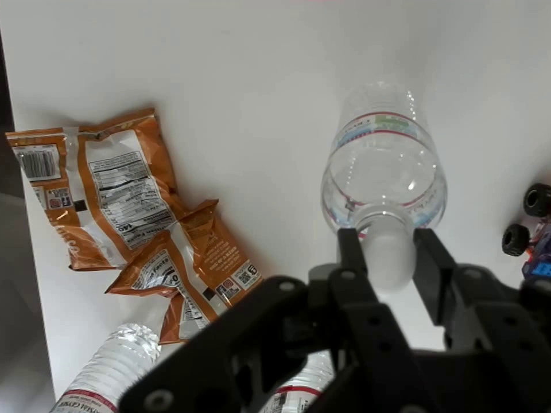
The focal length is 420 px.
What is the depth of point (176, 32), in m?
0.333
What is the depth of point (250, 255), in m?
0.419
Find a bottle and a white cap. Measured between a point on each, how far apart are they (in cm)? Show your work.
Bottle: pixel (383, 185), depth ~ 19.8 cm
White cap: pixel (388, 248), depth ~ 16.3 cm
Offset in the image plane ~ 2.7 cm
Depth offset = 19.8 - 16.3 = 3.5 cm
Total distance = sqrt(offset in the image plane**2 + depth offset**2) = sqrt(2.7**2 + 3.5**2) = 4.4 cm
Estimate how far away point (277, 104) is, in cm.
34.7
